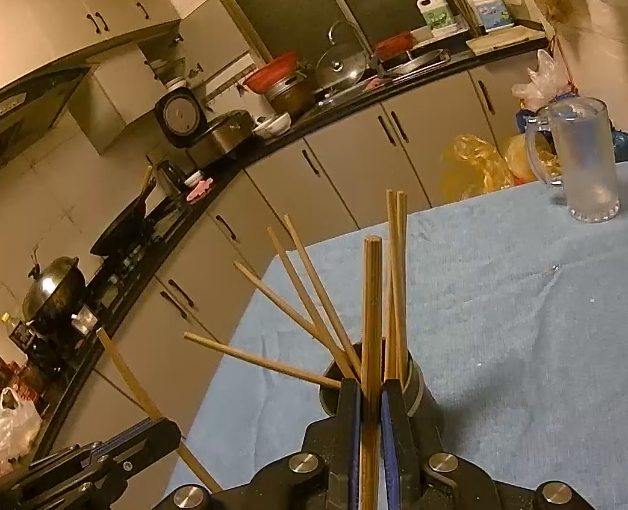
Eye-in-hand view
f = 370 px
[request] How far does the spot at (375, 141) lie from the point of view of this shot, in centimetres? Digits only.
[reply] 147.1
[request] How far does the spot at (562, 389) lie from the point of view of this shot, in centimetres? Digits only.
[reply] 25.8
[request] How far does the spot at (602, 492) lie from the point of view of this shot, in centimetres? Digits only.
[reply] 16.9
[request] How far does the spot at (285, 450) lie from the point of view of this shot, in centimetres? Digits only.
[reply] 37.7
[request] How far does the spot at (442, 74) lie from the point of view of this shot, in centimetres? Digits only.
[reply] 121.4
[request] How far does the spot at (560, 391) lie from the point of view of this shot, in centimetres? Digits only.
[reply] 25.7
